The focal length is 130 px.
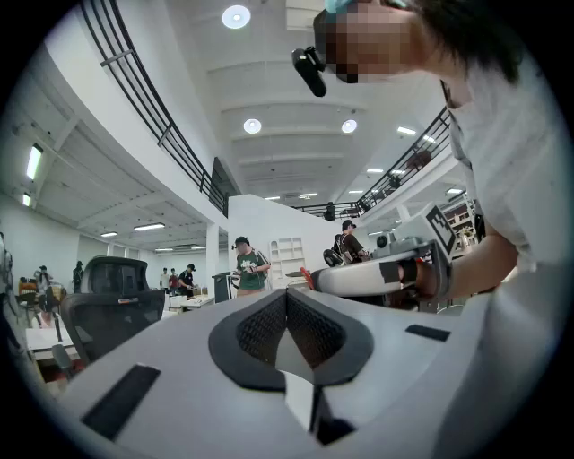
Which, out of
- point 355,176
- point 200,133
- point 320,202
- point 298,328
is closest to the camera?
point 298,328

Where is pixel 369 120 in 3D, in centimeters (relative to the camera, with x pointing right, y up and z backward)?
(270.2, 345.5, -323.7)

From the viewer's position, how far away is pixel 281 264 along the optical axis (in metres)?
3.622

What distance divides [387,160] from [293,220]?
4.887 m

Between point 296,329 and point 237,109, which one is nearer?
point 296,329

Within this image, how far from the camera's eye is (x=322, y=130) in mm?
3851

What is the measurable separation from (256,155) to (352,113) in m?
3.601

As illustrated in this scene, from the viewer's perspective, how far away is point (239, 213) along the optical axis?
4149mm

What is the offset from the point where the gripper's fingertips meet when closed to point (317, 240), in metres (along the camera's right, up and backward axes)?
(0.927, -0.335, -3.862)

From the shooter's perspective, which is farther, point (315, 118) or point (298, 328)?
point (315, 118)

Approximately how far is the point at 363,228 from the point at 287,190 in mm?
3908

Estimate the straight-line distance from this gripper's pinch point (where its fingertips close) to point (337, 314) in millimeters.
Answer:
49

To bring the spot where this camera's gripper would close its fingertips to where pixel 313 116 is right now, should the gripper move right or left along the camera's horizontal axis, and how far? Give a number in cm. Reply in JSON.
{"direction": "right", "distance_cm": 84.3}

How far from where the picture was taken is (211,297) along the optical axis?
248.8 centimetres

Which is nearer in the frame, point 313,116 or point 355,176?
point 313,116

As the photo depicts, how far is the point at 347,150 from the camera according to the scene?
181.63 inches

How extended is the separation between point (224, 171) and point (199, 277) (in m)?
3.989

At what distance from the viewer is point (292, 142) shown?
4.276 meters

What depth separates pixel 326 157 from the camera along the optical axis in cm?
488.2

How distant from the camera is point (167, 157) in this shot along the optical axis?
1.581 metres

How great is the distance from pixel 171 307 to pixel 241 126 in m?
5.043

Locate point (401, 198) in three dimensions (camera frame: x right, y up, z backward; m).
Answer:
(3.486, 0.884, -3.303)

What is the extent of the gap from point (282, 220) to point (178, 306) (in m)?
3.379

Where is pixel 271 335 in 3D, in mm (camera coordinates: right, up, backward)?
(-11, -79, -82)

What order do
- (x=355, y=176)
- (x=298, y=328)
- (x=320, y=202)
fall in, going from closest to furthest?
(x=298, y=328) < (x=355, y=176) < (x=320, y=202)

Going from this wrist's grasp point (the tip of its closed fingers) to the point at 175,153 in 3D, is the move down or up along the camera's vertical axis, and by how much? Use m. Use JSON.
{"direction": "up", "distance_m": 1.479}

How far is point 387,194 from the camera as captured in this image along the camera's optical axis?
4495 millimetres
